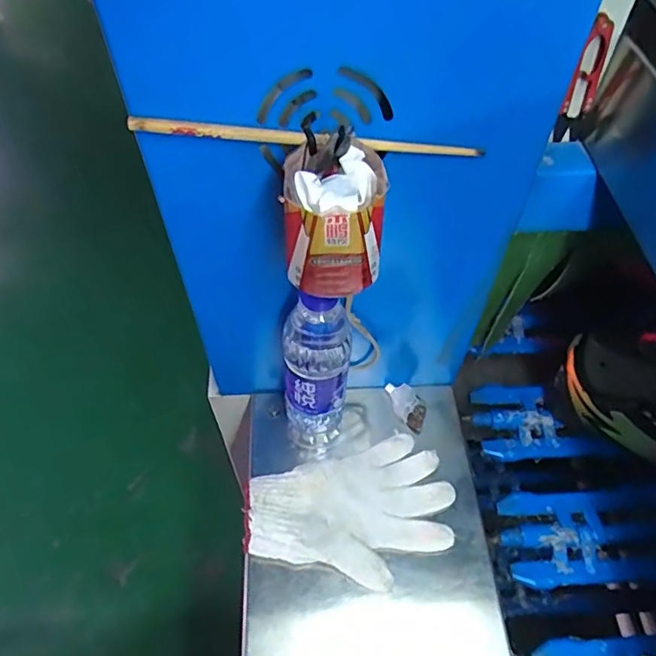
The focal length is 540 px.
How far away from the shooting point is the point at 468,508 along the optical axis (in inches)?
21.84

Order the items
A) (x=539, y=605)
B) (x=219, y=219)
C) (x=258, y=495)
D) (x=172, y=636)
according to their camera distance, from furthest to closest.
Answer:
1. (x=172, y=636)
2. (x=539, y=605)
3. (x=258, y=495)
4. (x=219, y=219)

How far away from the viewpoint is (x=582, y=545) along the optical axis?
55.6cm

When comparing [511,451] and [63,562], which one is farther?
[63,562]

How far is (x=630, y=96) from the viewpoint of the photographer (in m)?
0.39

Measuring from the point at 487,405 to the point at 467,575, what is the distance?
0.21 metres

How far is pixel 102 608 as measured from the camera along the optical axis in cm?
117.1

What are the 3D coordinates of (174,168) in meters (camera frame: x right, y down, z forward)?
(-0.114, -0.118, 0.400)

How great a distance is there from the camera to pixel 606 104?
39.3cm

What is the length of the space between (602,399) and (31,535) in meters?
1.24

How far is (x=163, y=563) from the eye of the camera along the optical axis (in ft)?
3.98

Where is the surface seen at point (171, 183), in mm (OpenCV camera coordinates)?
(-121, -111, 418)

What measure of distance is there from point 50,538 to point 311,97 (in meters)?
1.21

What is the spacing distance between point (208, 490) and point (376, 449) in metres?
0.81

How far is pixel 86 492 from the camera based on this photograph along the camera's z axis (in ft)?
4.13

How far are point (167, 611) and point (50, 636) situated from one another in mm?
240

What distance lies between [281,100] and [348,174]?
0.202 ft

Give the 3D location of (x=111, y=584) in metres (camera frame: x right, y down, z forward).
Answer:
(-0.476, 0.563, 1.190)

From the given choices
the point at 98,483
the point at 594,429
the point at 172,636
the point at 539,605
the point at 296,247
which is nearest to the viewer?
the point at 296,247

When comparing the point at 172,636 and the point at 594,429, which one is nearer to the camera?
the point at 594,429

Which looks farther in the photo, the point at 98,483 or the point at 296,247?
the point at 98,483

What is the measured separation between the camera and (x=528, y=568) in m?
0.55

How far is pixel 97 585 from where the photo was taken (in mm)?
1186
